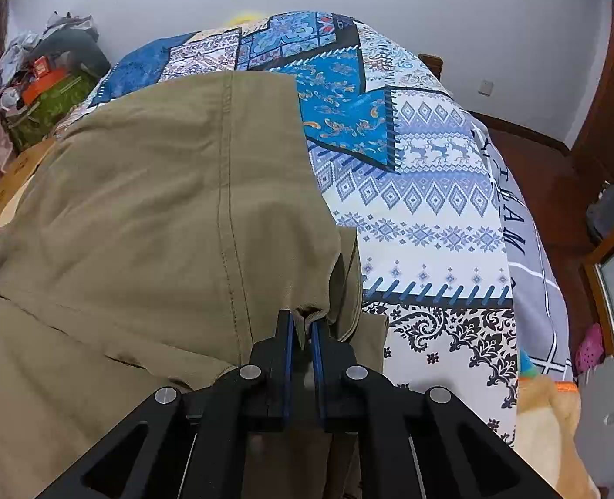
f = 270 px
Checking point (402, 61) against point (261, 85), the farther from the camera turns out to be point (402, 61).
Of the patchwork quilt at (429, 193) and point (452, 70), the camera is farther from point (452, 70).
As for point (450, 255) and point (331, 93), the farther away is point (331, 93).
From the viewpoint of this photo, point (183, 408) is 6.3 cm away.
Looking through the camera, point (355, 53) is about 31.1 cm away.
